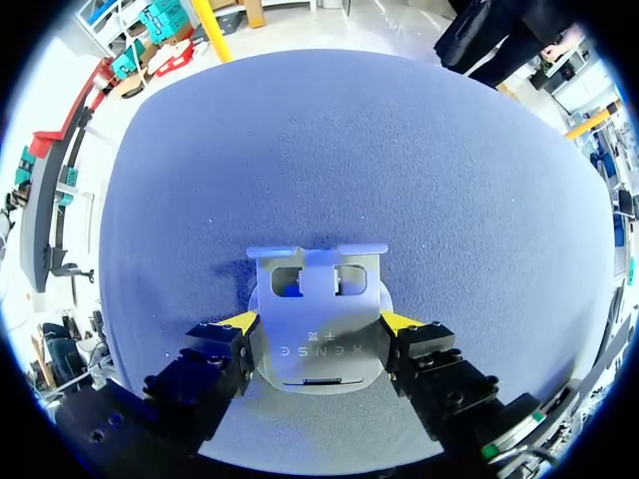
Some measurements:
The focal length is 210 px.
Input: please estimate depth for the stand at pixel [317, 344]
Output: 4 inches.
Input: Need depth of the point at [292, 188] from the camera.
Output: 5 inches.
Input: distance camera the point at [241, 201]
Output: 5 inches.
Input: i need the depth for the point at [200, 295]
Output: 4 inches.
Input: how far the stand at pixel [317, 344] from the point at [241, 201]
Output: 4 inches.
